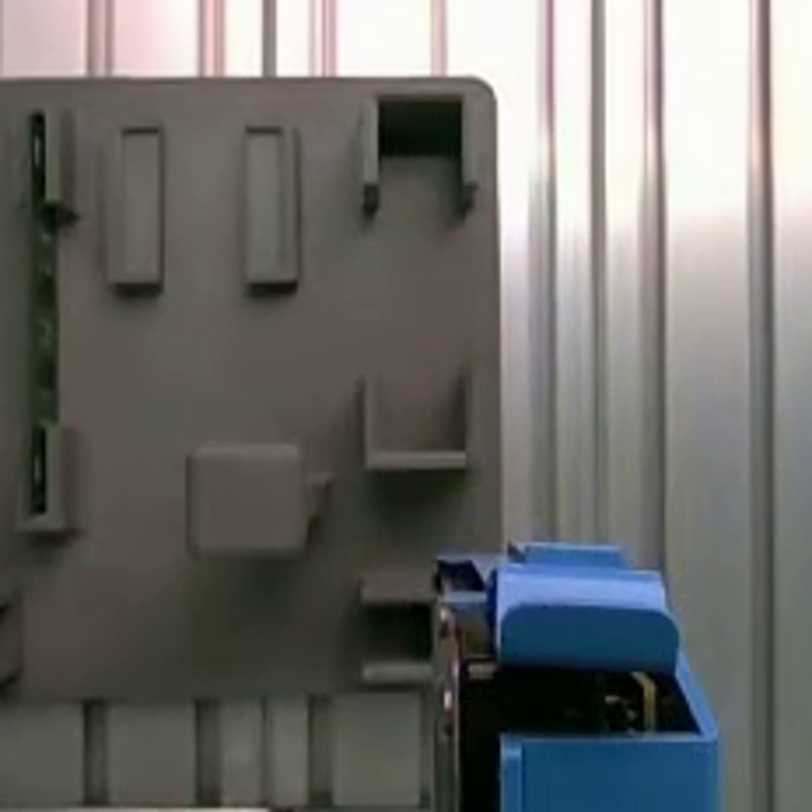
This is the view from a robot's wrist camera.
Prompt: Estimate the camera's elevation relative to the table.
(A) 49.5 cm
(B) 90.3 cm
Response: A

